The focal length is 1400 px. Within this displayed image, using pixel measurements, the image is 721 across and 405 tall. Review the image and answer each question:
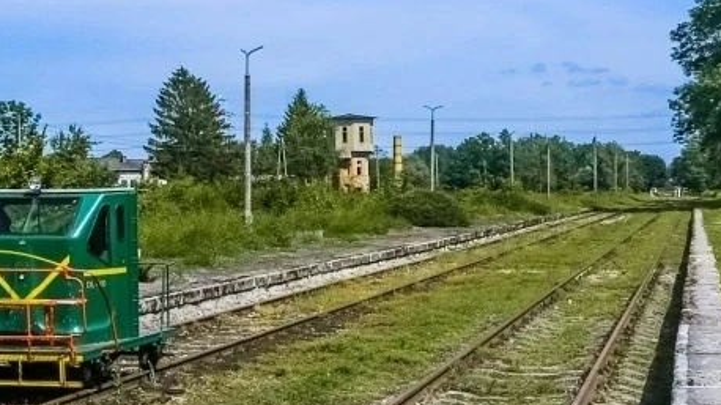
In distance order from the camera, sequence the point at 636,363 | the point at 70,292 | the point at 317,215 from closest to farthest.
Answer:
1. the point at 70,292
2. the point at 636,363
3. the point at 317,215

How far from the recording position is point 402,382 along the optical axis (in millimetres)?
13328

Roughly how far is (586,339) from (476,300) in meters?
5.50

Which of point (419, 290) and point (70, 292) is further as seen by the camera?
point (419, 290)

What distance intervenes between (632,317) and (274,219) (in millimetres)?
25576

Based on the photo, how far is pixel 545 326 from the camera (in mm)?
18504

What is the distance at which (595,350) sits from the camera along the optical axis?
1579 centimetres

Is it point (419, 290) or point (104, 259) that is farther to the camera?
point (419, 290)

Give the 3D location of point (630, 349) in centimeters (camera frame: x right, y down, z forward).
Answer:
(316, 171, 1626)

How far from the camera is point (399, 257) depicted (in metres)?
35.3

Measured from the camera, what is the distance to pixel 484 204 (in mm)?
76506

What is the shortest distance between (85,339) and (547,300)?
1070cm

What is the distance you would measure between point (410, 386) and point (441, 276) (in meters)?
15.6

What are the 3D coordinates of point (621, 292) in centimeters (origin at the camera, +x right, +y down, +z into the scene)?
(456, 157, 2433)

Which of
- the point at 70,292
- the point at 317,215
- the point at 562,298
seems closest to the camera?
the point at 70,292

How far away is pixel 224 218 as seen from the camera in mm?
39366

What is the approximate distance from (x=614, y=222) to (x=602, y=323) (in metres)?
46.8

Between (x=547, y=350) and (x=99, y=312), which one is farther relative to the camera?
(x=547, y=350)

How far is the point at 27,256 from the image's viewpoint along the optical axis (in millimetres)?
12206

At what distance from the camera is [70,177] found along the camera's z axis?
100 ft

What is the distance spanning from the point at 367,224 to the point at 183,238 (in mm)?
16364

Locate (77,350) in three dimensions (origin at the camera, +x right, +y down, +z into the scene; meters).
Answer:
(-2.44, 1.28, 12.24)

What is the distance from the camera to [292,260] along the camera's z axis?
107 feet
